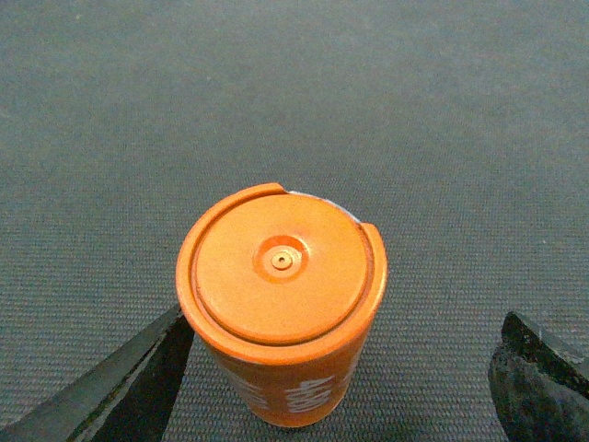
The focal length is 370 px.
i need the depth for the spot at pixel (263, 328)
0.068 m
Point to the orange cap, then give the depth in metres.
(281, 286), 0.072 m
